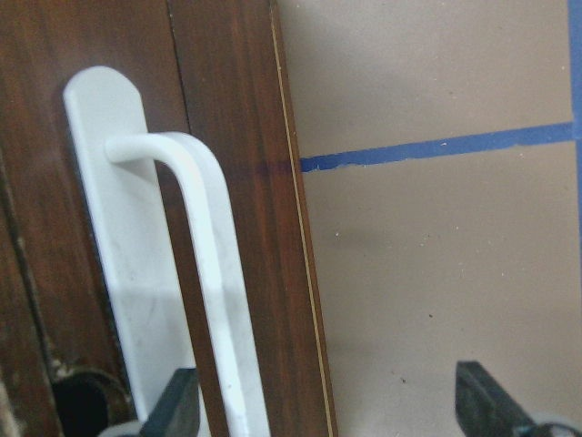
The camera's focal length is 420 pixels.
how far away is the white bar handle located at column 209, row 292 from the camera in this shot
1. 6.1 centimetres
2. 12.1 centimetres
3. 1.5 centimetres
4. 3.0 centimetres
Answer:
2. 12.1 centimetres
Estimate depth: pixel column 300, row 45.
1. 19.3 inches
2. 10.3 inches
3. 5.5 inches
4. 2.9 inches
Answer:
2. 10.3 inches
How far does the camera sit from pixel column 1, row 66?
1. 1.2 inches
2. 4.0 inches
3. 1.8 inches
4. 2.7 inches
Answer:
2. 4.0 inches
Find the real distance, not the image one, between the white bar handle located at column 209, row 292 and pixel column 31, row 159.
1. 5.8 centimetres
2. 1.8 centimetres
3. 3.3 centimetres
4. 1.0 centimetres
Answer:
1. 5.8 centimetres
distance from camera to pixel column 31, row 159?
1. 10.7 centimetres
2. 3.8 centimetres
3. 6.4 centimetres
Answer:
1. 10.7 centimetres
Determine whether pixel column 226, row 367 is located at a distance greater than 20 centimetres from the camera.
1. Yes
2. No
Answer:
2. No
